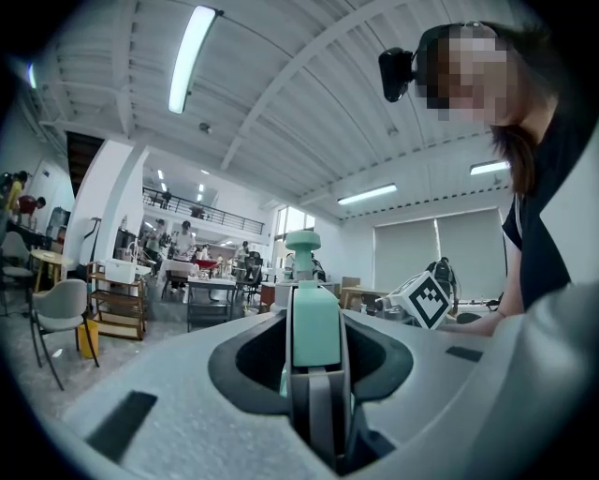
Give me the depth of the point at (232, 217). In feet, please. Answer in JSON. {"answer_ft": 19.3}
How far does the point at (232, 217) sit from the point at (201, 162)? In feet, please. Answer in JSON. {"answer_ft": 13.5}
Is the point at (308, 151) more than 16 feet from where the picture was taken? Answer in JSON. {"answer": false}
